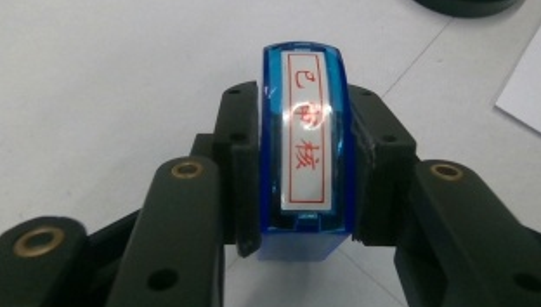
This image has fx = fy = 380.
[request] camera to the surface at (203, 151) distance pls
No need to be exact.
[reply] 9 cm or so.
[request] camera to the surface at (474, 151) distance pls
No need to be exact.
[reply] 15 cm or so.
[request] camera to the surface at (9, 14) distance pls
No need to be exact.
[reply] 17 cm or so.
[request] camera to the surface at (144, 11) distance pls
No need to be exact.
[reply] 17 cm or so.
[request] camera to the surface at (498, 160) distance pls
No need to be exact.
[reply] 15 cm or so.
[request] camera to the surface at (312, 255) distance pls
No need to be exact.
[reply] 12 cm or so.
